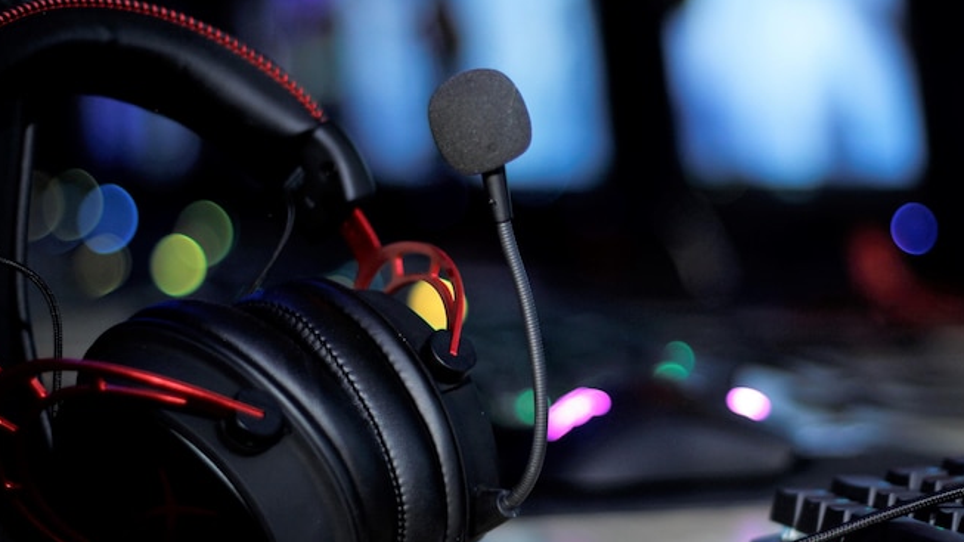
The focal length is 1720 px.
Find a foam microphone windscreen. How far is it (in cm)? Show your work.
Position in the image: (479, 121)
Endpoints: (461, 73), (496, 169)
Size in the image = sqrt((496 - 461)**2 + (169 - 73)**2) = 102 px
True size ~ 3.3 cm
Distance = focal length * true size / size in the image = 1720 * 3.3 / 102 = 55.6 cm
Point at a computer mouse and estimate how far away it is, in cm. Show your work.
Position in the image: (660, 442)
Endpoints: (551, 439), (790, 451)
Size in the image = sqrt((790 - 551)**2 + (451 - 439)**2) = 239 px
True size ~ 10.7 cm
Distance = focal length * true size / size in the image = 1720 * 10.7 / 239 = 77.0 cm
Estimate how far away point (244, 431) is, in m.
0.512
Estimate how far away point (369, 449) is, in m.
0.539
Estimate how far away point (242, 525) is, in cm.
51.2
